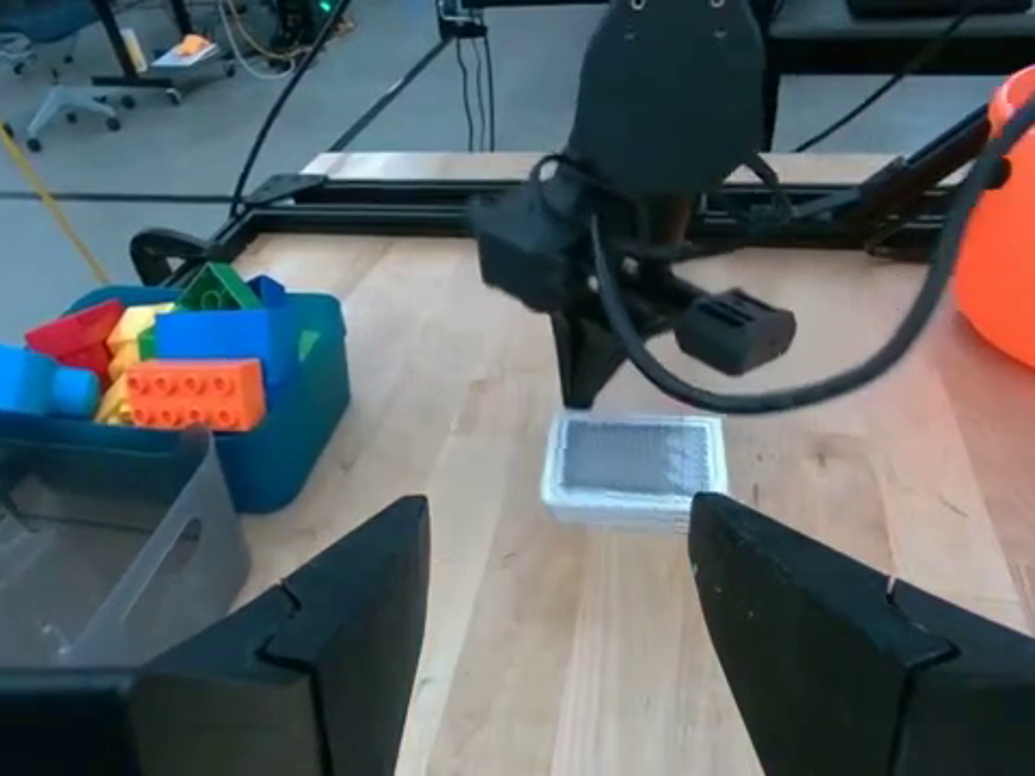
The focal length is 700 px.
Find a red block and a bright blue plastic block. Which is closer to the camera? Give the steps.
Red block: at (70, 337), depth ≈ 39.5 cm
Bright blue plastic block: at (7, 378), depth ≈ 33.7 cm
Compare the depths: 33.7 < 39.5
Closer to the camera: bright blue plastic block
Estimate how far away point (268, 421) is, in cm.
34.7
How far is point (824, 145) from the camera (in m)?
0.735
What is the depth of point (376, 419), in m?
0.433
